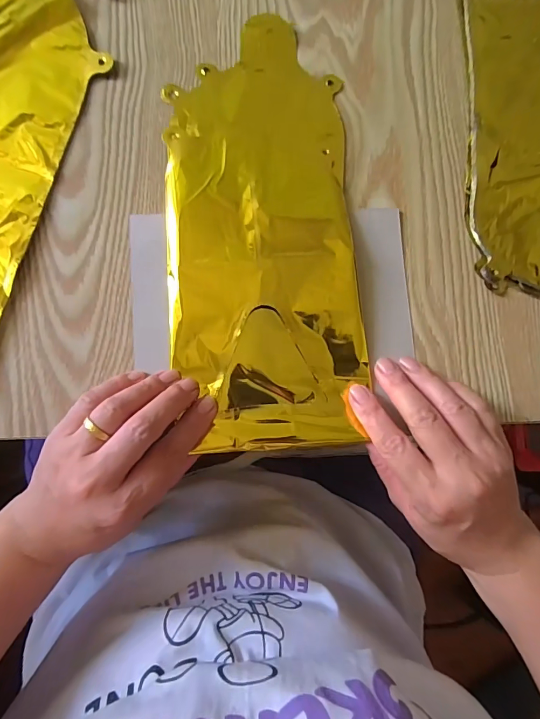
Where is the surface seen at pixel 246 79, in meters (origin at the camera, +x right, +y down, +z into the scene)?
(-0.017, -0.208, 0.292)

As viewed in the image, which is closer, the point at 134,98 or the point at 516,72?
the point at 134,98

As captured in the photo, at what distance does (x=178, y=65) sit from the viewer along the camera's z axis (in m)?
0.289

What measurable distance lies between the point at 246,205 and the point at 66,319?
14.3 cm

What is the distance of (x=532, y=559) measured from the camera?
0.793 feet

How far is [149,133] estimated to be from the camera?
0.280 metres

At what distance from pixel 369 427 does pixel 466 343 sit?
0.331ft

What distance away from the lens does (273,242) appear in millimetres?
264

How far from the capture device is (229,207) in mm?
266

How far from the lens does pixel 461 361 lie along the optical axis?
0.280 meters

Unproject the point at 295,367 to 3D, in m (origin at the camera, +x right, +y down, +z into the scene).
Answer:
(0.017, 0.005, 0.264)

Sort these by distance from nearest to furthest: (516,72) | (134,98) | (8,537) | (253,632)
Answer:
(8,537)
(253,632)
(134,98)
(516,72)

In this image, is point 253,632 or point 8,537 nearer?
point 8,537

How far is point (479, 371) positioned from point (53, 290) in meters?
0.299

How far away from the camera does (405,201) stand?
291mm

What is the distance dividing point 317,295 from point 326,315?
0.049 feet

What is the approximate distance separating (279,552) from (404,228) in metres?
0.269

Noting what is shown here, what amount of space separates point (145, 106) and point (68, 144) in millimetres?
61

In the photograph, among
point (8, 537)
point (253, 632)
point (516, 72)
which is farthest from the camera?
point (516, 72)

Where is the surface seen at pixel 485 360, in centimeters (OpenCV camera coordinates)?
(15.5, 0.0, 28.1)

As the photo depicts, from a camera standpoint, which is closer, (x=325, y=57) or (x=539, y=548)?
(x=539, y=548)

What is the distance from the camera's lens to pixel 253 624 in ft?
0.841

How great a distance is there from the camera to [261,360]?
262 millimetres
